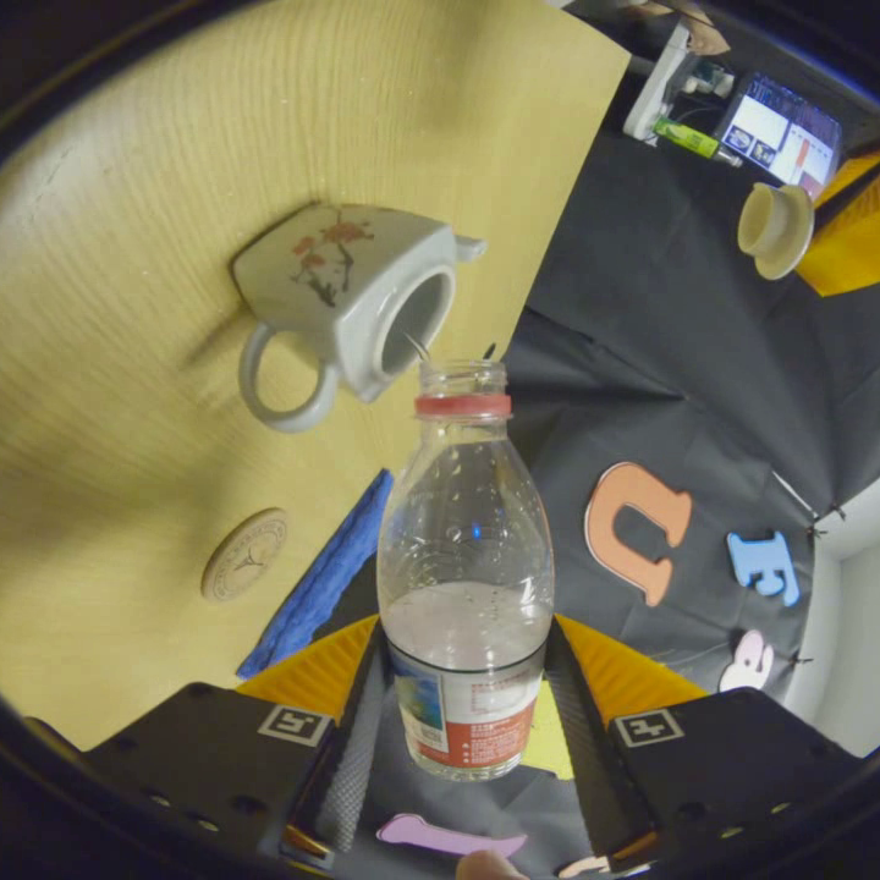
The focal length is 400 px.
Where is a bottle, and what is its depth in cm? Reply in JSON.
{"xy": [463, 566], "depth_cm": 10.8}
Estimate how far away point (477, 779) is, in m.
0.120
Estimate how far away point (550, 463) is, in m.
0.740
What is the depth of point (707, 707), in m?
0.066
